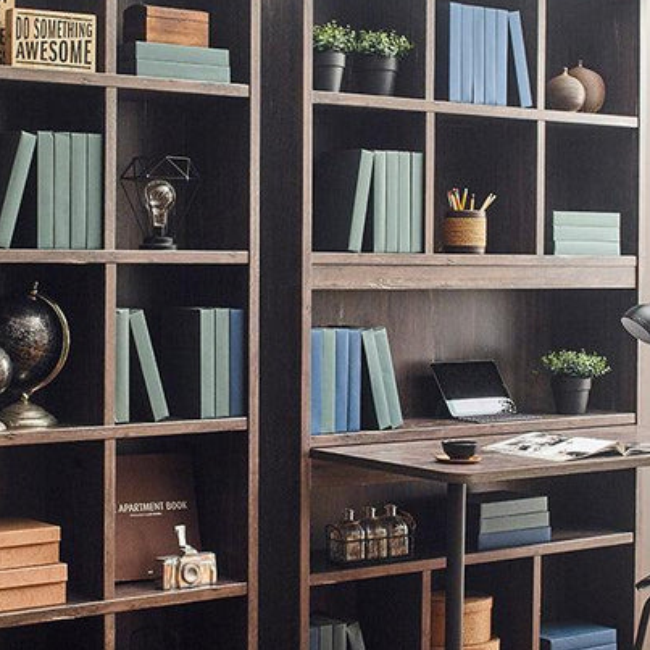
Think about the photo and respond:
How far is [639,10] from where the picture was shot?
4.92 metres

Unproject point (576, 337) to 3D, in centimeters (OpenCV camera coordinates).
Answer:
(80, 4, 508)

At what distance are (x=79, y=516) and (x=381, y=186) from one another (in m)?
1.22

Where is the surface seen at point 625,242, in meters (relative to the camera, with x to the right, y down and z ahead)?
(0.93, -0.25, 4.95)

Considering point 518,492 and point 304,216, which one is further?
point 518,492

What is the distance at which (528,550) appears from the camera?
15.1 feet

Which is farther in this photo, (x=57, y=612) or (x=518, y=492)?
(x=518, y=492)

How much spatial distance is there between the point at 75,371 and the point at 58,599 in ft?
1.87

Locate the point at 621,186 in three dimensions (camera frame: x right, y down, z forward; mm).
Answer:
(919, -430, 4972)

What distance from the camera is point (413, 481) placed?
4.80 m

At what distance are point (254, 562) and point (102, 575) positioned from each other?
44 cm

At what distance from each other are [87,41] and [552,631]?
7.58 feet

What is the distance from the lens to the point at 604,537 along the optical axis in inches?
190

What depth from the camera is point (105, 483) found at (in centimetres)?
384

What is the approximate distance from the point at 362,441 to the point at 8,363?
1044mm

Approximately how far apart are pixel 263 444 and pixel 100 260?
2.67 feet

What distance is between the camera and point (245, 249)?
4090mm

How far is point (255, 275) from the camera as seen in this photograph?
409cm

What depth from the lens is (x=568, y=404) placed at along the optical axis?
4874 millimetres

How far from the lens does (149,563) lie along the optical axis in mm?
4115

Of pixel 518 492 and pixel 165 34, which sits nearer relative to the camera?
pixel 165 34
